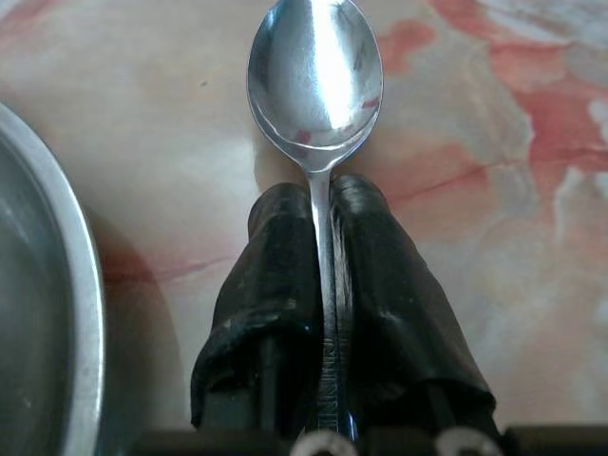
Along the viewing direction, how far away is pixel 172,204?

4.3 inches

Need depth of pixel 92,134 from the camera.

4.9 inches

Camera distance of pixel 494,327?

3.8 inches

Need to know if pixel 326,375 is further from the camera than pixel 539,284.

no

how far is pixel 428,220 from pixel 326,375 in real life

2.4 inches

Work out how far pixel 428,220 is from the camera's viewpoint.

4.5 inches

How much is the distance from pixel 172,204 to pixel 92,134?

1.6 inches

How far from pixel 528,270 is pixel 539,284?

0.2 inches

